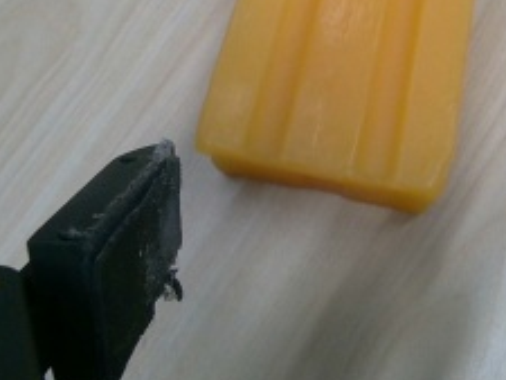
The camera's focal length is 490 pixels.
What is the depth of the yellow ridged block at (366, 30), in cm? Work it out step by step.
Actual size ≈ 6.9 cm
Opposite edges: (236, 3), (467, 52)
Apparent size = √((467 − 236)² + (52 − 3)²) = 236 px
Depth = focal length × actual size ÷ apparent size = 490 × 6.9 ÷ 236 = 14.3 cm
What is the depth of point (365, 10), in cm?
14.4
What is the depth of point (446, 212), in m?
0.155
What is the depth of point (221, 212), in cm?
16.0
